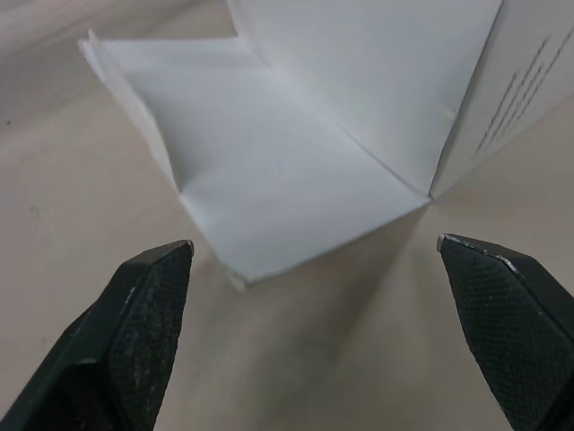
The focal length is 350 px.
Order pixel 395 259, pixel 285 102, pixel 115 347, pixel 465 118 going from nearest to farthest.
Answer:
pixel 115 347 → pixel 465 118 → pixel 395 259 → pixel 285 102

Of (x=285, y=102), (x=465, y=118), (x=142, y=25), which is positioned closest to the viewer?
(x=465, y=118)

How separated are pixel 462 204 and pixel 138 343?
12.9 cm

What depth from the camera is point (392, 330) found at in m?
0.121

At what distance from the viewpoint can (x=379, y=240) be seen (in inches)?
5.47

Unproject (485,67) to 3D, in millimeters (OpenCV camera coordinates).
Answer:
(50, -37, 88)

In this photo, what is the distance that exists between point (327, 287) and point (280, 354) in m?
0.029

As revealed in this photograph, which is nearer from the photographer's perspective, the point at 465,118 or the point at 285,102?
the point at 465,118

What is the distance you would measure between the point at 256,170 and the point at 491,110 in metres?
0.087

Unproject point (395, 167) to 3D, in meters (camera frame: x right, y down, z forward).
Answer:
(0.043, -0.019, 0.142)

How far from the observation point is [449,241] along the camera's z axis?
97mm

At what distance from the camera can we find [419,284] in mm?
129

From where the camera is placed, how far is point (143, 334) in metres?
0.066

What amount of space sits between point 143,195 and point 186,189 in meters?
0.038

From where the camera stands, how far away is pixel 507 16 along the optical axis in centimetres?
7.7

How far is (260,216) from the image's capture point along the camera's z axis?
132 millimetres

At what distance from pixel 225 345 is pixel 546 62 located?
14.1cm

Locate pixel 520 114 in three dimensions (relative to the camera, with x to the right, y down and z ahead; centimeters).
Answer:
(9.0, -3.9, 13.5)

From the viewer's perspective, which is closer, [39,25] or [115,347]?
[115,347]

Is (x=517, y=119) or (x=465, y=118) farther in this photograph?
(x=517, y=119)

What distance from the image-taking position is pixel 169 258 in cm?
8.2

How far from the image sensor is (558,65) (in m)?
0.121
